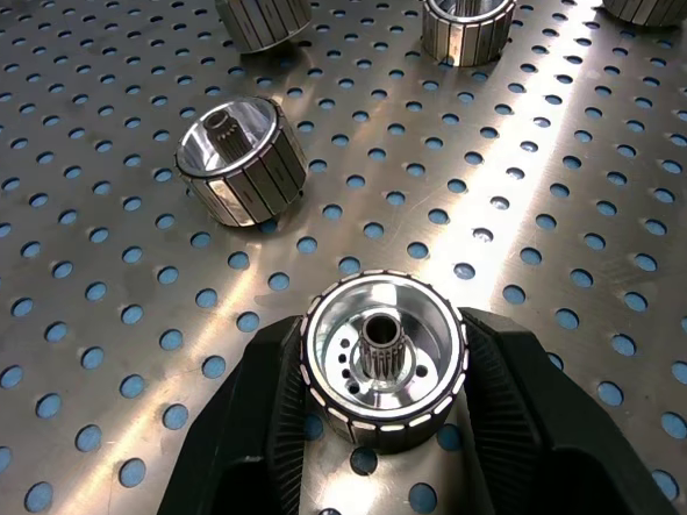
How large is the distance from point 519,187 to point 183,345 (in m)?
0.117

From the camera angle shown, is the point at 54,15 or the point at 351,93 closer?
the point at 351,93

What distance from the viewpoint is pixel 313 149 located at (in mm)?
166

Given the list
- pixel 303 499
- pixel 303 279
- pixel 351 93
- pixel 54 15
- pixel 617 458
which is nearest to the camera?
pixel 617 458

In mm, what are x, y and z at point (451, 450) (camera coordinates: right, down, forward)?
(25, 45, 105)

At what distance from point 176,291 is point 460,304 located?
0.273ft

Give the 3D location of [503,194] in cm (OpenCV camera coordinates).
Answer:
(5.3, -2.1, 15.2)

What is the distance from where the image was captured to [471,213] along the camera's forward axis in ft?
0.486

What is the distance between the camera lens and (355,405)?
0.306 ft

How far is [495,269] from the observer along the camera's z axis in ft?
0.446

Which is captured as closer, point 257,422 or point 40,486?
point 257,422

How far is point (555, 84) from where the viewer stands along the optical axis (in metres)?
0.180

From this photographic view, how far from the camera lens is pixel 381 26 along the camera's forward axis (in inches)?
8.20

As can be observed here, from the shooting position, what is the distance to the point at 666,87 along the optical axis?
0.577 feet

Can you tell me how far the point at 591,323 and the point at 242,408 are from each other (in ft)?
0.322

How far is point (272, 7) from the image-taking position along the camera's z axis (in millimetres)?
180

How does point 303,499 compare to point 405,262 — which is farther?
point 405,262

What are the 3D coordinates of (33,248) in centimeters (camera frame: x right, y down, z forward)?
(-10.2, -0.3, 14.6)

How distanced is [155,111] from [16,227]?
0.067 metres

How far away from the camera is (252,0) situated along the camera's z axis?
17.8cm

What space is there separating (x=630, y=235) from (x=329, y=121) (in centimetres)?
10.9

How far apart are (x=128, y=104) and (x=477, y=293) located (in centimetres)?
15.5

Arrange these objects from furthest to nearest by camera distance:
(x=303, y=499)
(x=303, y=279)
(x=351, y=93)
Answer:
(x=351, y=93)
(x=303, y=279)
(x=303, y=499)
